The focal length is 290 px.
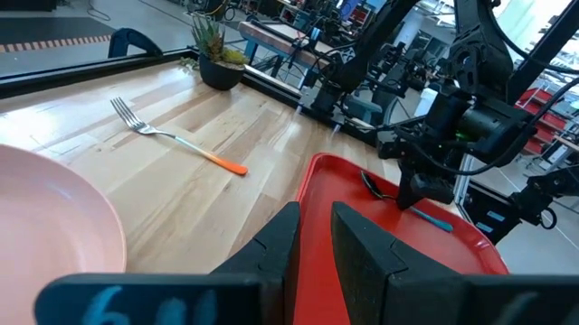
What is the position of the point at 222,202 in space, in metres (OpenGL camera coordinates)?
(-0.084, -0.045, -0.353)

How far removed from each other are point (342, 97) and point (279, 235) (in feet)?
2.343

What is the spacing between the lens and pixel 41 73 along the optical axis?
1.264 ft

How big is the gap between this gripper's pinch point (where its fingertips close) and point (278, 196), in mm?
305

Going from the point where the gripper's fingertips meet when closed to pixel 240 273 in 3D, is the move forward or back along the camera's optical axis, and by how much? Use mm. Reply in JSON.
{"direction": "back", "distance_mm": 52}

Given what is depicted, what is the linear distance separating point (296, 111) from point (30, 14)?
3421mm

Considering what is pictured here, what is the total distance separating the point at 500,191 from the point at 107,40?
354.5 centimetres

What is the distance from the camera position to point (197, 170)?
0.386m

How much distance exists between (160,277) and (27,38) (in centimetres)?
331.4

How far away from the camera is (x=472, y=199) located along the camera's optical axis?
0.751 metres

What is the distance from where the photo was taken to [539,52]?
0.598 metres

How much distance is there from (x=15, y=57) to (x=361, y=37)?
8.460ft

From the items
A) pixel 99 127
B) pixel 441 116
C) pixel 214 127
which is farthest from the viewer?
pixel 214 127

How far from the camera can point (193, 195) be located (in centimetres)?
34.4

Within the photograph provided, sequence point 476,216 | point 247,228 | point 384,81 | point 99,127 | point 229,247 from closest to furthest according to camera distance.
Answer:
point 229,247
point 247,228
point 99,127
point 476,216
point 384,81

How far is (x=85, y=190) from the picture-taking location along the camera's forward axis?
0.827 ft

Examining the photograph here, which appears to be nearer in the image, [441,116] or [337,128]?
[441,116]

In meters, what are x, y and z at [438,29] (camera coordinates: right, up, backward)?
(1.617, 1.502, -3.202)

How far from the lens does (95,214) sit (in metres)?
0.255

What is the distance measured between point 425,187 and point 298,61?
1.485 meters

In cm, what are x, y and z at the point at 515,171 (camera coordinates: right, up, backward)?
(299.7, -9.0, -388.7)

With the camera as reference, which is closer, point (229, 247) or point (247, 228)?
point (229, 247)

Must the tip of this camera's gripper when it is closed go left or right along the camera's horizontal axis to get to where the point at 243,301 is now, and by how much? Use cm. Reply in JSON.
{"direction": "left", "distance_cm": 1.6}

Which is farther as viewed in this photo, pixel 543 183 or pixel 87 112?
pixel 543 183

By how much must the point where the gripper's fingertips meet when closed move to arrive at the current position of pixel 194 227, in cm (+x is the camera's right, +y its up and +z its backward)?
(-11.2, -4.6, -19.5)

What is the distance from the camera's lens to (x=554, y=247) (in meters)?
3.203

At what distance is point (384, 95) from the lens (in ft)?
6.559
